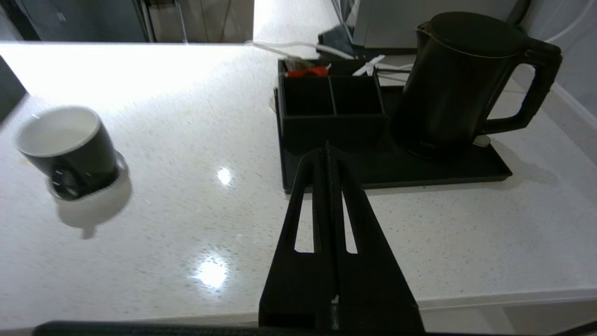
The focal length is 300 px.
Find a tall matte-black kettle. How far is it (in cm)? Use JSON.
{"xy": [473, 47], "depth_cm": 35.1}
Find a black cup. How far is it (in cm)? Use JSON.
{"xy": [63, 140], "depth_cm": 36.2}
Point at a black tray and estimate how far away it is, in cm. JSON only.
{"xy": [386, 167], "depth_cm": 47.0}
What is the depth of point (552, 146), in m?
0.536
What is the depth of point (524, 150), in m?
0.524
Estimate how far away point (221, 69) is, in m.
0.610
